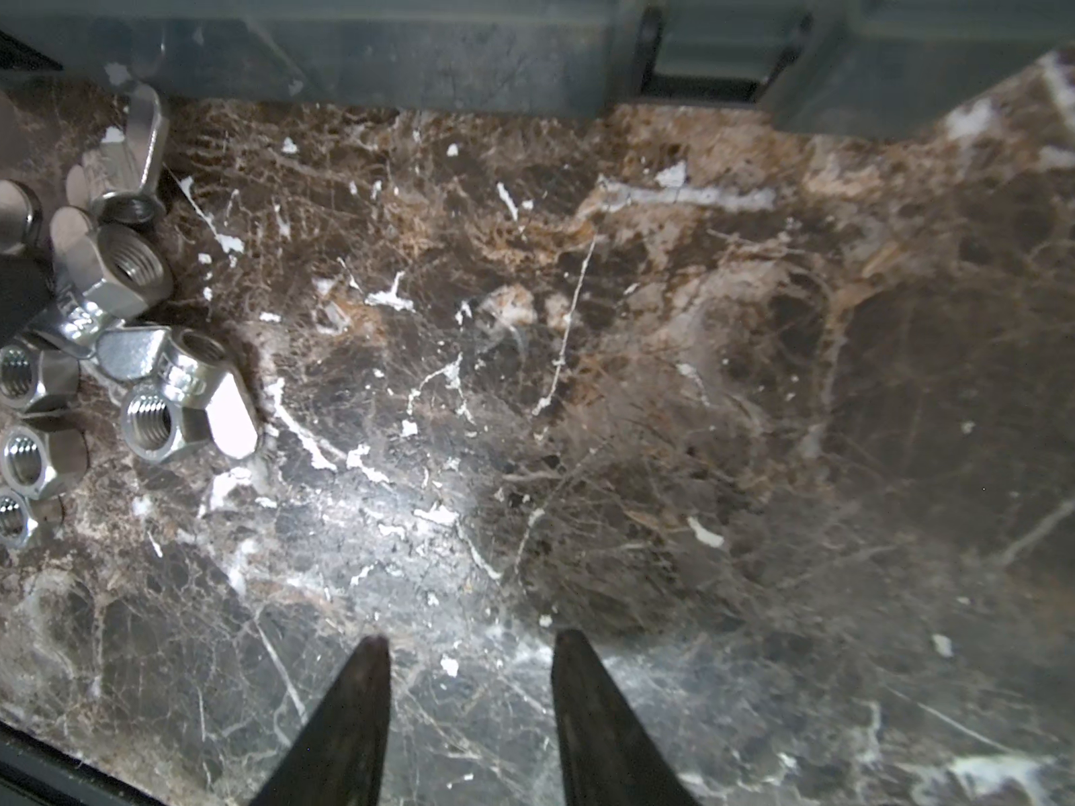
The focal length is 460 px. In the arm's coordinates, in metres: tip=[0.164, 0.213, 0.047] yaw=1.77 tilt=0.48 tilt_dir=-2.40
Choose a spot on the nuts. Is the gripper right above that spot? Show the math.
Nuts: pixel (108, 273)
Spot straight below the gripper: (503, 577)
Error right in the image ≈ -0.111 m
Error up in the image ≈ 0.083 m
Image right, in the arm's axes = (cos(yaw), sin(yaw)) = (cos(1.77), sin(1.77)) = (-0.198, 0.980)
Image up, in the arm's axes = (-sin(yaw), cos(yaw)) = (-0.980, -0.198)
Move = error right × image right + error up × image up = -0.111 × (-0.198, 0.980) + 0.083 × (-0.980, -0.198) = (-0.059, -0.125) m
New position = tip + move = (0.164, 0.213) + (-0.059, -0.125) = (0.105, 0.088) m
Length of the move = √((-0.059)² + (-0.125)²) = 0.138 m
Lined up (within 0.02 m)? 0.138 ≥ 0.02, so no
